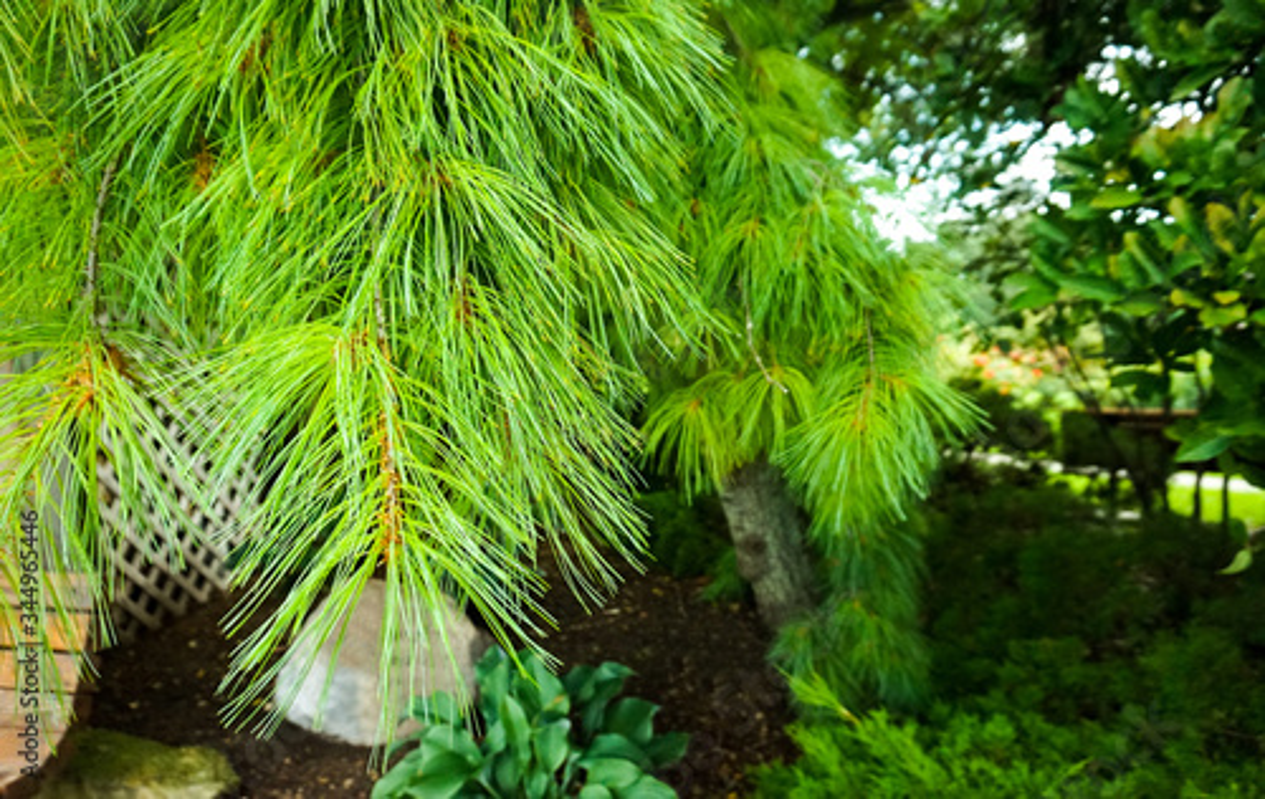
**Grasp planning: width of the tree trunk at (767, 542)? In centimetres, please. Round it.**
~15 centimetres

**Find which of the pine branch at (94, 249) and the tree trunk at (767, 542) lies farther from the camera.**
The tree trunk

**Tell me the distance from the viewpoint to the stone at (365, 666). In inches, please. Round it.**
~100 inches

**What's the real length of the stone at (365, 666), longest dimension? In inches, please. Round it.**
~18 inches

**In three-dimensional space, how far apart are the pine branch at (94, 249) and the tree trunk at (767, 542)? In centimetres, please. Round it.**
~154 centimetres

